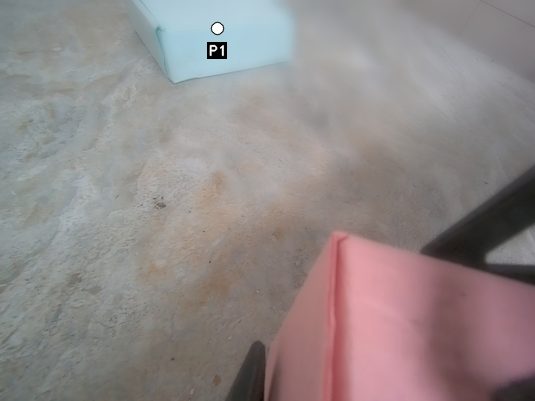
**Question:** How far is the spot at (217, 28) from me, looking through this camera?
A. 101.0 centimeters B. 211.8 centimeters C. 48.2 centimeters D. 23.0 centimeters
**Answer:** D. 23.0 centimeters

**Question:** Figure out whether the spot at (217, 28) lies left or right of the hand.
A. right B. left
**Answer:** B. left

